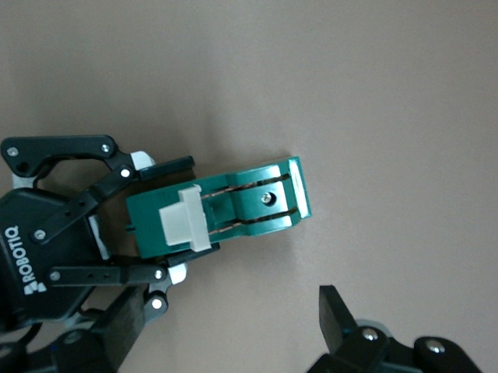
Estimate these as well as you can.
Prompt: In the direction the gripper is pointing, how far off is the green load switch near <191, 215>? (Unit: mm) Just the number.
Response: 19

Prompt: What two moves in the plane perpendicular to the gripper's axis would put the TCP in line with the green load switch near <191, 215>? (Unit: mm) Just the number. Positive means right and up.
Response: [-24, 41]

